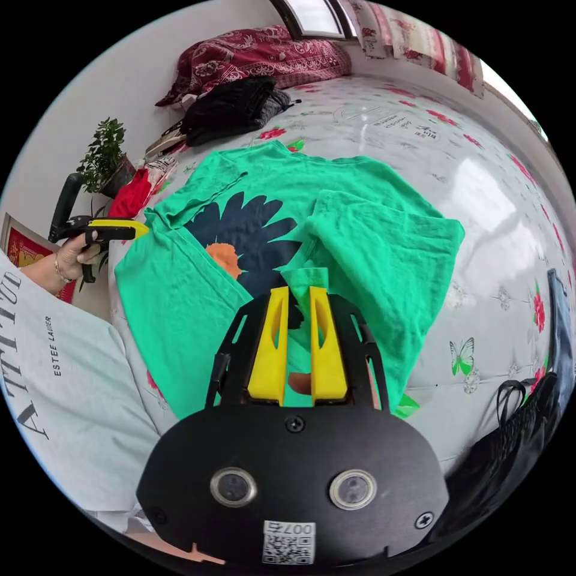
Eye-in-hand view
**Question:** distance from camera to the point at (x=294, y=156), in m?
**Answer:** 0.298

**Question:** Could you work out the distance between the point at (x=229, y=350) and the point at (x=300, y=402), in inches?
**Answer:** 5.9

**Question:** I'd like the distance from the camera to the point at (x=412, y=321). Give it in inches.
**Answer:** 6.4

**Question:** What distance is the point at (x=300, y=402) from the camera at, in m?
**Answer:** 0.177

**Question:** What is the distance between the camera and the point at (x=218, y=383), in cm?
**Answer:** 6.4

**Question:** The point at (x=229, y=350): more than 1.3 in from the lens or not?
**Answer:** Yes

